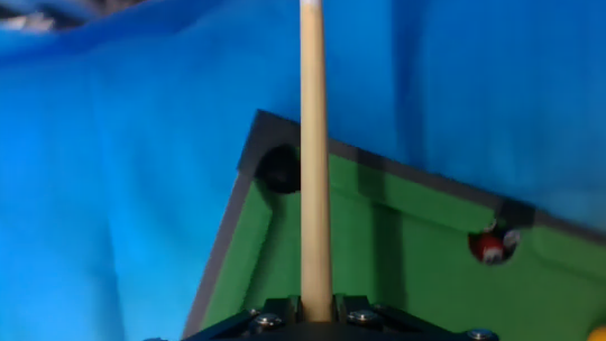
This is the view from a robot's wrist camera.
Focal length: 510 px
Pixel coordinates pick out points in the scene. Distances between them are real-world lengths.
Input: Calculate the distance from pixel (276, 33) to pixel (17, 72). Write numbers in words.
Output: Seven inches
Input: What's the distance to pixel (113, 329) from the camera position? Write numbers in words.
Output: Fifteen inches
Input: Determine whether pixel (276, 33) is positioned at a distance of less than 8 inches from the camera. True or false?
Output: False
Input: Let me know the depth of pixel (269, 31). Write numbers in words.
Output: Fourteen inches
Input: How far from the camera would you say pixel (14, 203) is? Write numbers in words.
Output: Fourteen inches
